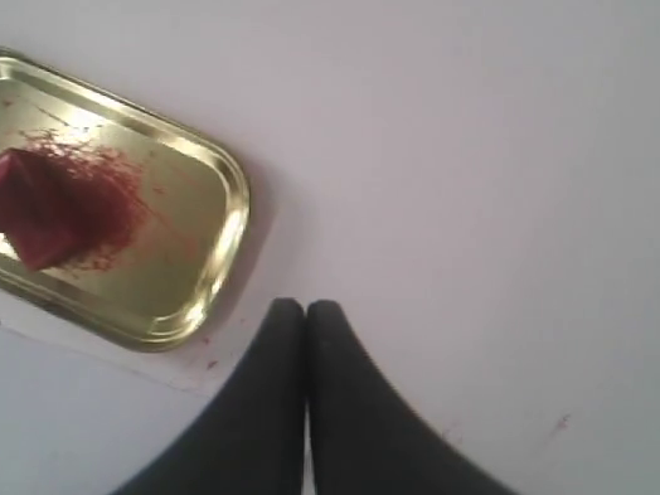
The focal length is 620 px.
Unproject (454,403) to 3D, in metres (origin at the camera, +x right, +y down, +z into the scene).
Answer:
(0.043, 0.054, 0.224)

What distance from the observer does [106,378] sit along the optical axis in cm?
23.6

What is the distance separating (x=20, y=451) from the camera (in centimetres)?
23.7

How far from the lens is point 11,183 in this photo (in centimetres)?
21.8

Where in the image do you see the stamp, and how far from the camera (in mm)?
[9, 207], 219 mm

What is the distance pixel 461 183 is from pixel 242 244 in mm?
83

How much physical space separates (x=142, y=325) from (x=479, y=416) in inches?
4.94

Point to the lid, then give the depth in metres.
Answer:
[190,188], 0.229 metres

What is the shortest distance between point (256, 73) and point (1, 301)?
0.132 m

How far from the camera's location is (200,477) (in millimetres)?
70

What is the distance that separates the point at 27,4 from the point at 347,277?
0.165 m

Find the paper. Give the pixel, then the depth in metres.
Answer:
(49, 440), 0.237 metres

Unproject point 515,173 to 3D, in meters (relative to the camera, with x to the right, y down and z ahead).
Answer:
(0.066, -0.027, 0.225)

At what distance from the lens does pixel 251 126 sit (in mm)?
230

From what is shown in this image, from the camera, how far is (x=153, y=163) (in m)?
0.230

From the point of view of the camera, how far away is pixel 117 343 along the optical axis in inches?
9.16

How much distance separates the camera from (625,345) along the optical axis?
222 mm
